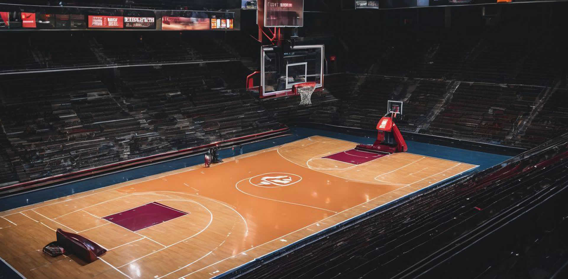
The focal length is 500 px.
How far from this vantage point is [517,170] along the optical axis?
1083 cm

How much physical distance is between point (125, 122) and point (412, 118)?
13.4 metres

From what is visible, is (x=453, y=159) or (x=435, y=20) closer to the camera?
(x=453, y=159)

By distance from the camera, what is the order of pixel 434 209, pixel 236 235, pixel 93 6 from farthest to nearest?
pixel 93 6 → pixel 236 235 → pixel 434 209

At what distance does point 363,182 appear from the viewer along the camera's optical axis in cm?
1636

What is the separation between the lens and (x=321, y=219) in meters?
13.2

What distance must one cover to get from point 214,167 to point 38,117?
6.94 meters

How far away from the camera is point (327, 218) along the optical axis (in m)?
13.2

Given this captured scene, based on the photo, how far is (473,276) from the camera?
4.73m

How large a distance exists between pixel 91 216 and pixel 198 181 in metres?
3.97

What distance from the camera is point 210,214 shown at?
13.6 metres

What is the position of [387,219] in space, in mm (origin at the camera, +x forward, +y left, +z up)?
(9977, -2088, -1610)

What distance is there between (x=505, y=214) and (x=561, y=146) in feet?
23.4

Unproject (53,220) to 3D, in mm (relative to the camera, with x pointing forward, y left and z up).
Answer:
(13172, 6114, -2157)

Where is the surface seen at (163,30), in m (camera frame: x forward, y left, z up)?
(21.55, 5.22, 4.72)

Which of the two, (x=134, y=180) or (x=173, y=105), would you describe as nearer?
(x=134, y=180)

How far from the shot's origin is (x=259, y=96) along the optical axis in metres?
18.5

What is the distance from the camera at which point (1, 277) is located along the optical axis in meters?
10.2

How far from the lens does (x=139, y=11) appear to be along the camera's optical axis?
19.9m

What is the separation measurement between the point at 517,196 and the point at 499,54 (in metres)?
20.7

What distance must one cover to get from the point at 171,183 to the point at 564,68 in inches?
738

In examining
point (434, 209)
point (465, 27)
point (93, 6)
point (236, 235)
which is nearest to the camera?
point (434, 209)

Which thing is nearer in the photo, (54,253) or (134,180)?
(54,253)
